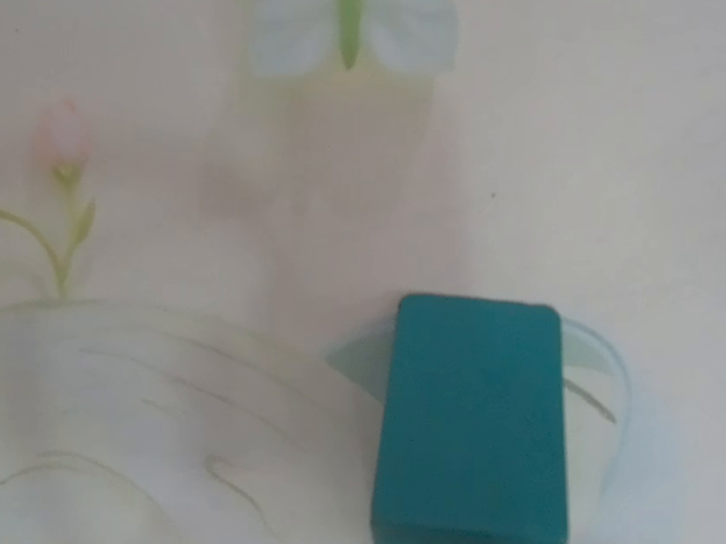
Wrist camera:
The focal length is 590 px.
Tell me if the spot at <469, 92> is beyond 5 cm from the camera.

yep

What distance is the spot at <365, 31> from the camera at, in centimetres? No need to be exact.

Around 12 cm.

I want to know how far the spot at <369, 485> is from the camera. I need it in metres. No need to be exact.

Estimated at 0.12 m.

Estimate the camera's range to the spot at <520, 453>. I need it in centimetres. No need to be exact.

It's about 9 cm away.

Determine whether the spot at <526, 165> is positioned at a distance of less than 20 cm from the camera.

yep

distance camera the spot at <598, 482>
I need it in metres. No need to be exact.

Its depth is about 0.11 m.

